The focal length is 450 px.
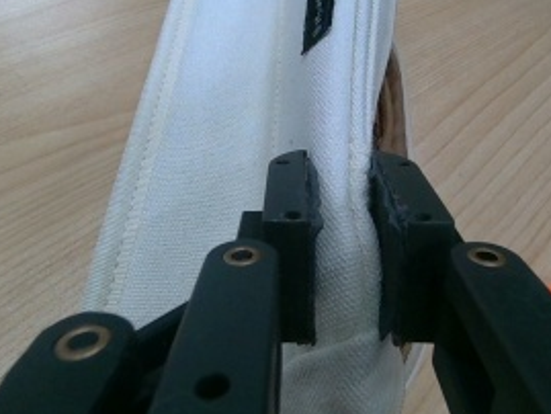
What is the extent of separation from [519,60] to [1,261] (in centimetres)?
27.8

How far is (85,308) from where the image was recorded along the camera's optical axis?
153 millimetres

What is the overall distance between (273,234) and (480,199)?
0.150 meters

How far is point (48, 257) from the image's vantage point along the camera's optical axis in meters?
0.163

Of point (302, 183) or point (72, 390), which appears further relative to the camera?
point (302, 183)

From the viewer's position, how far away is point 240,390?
0.051m

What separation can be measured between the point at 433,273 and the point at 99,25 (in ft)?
0.680

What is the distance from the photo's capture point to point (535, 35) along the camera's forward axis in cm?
26.7

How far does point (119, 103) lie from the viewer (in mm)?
200

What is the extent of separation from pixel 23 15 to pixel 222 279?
0.211 m

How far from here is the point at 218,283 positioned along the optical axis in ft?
0.229

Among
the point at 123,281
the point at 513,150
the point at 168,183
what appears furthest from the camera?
the point at 513,150

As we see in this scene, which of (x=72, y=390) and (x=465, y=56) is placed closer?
(x=72, y=390)

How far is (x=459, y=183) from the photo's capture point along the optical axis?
0.660 ft

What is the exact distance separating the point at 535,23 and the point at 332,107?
23.5 cm

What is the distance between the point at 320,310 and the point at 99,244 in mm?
101

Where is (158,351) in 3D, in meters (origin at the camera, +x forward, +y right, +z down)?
(0.072, -0.018, 0.023)

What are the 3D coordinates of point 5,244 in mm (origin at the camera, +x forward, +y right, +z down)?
(164, -95, 13)

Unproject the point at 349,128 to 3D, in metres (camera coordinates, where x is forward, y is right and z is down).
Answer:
(0.118, 0.020, -0.021)

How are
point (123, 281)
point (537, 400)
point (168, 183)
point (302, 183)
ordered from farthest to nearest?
point (168, 183) → point (123, 281) → point (302, 183) → point (537, 400)

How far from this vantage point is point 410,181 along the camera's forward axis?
9.6cm

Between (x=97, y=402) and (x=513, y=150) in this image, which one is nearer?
(x=97, y=402)

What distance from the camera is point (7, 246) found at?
164mm
